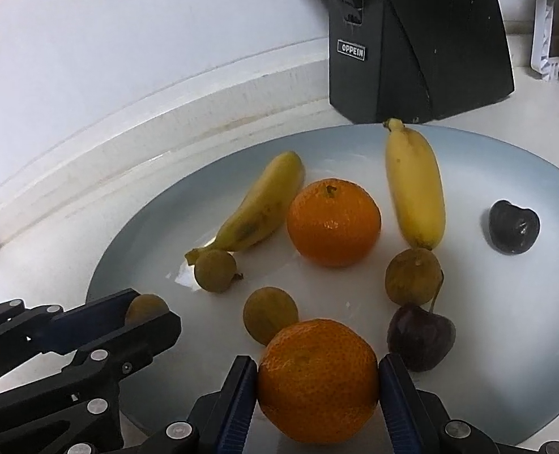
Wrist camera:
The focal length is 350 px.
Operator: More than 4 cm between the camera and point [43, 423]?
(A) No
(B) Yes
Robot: B
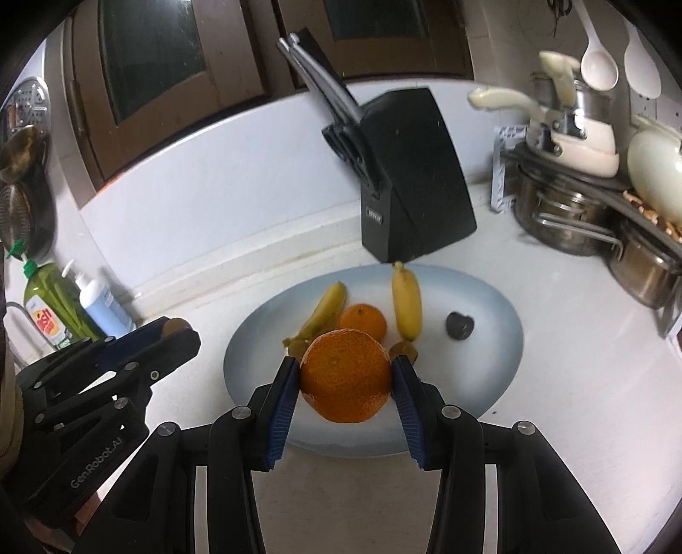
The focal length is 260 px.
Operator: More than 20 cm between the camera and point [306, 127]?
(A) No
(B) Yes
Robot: B
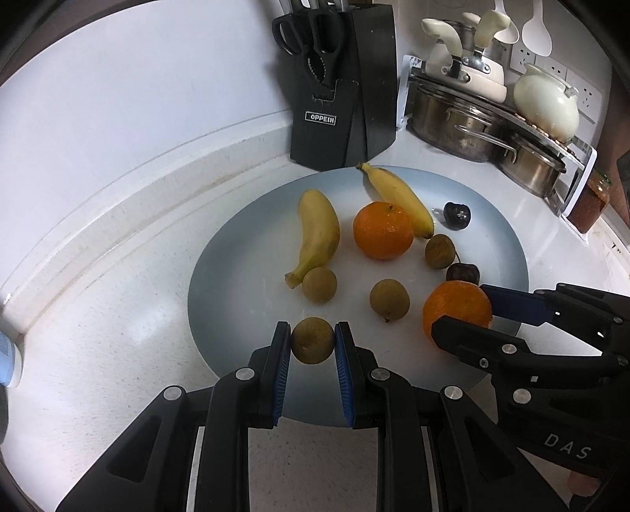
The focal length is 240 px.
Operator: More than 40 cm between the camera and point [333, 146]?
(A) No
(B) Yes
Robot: A
